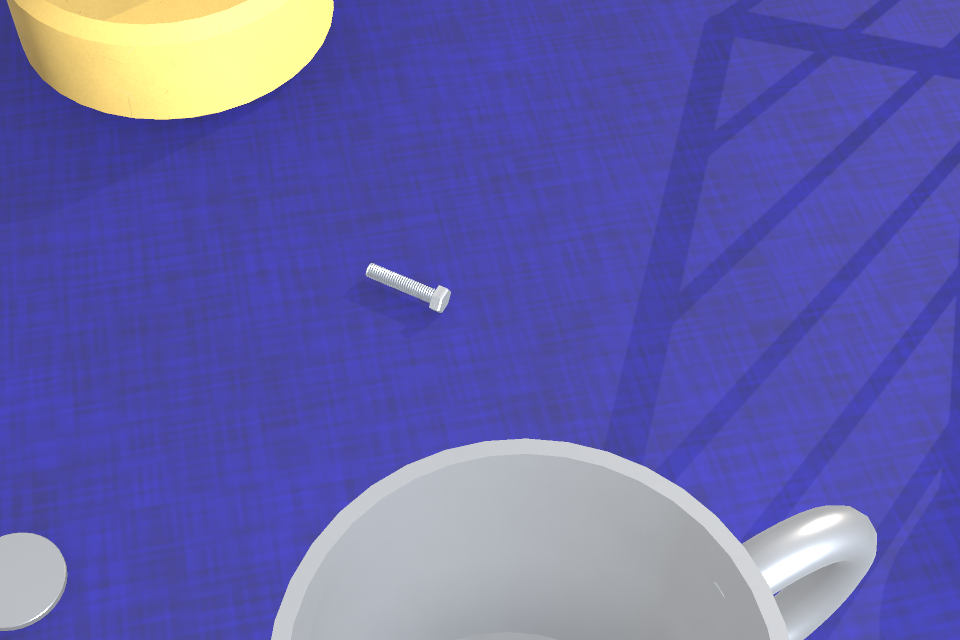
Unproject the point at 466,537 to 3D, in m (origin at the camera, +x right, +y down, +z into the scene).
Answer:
(-0.002, 0.040, 0.243)

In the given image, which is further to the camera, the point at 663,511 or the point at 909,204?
the point at 909,204

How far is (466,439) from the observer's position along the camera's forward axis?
0.32 m

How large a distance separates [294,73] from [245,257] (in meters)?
0.07

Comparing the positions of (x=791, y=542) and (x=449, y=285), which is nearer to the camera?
(x=791, y=542)

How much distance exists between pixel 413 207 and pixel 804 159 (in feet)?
0.37

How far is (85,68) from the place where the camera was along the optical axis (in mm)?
358

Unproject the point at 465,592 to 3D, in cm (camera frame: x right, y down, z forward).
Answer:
(-0.3, 5.4, 26.3)

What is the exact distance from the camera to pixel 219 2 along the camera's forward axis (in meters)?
0.35

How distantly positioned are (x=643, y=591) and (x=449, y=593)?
0.04 m

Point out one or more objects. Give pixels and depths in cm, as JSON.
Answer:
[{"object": "bolt", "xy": [411, 287], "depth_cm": 33.6}]

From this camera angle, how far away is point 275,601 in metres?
0.29

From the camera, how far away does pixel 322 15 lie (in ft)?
1.26

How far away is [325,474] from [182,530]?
0.04m

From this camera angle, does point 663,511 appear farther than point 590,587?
No

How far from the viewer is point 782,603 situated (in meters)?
0.26

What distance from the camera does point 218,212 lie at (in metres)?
0.35

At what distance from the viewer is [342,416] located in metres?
0.32
